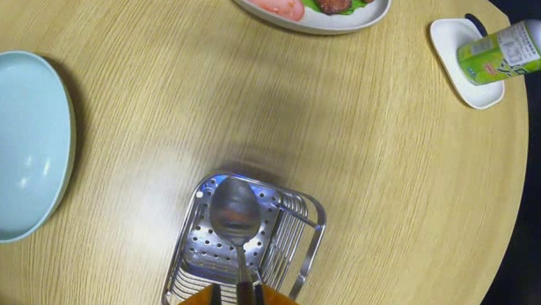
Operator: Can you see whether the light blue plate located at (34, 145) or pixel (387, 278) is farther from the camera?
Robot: pixel (387, 278)
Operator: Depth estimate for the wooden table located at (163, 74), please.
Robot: 24.1 centimetres
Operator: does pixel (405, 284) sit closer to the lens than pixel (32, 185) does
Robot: no
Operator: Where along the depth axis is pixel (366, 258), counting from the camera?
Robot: 26.0 centimetres
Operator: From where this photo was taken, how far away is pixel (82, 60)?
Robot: 22.7 centimetres
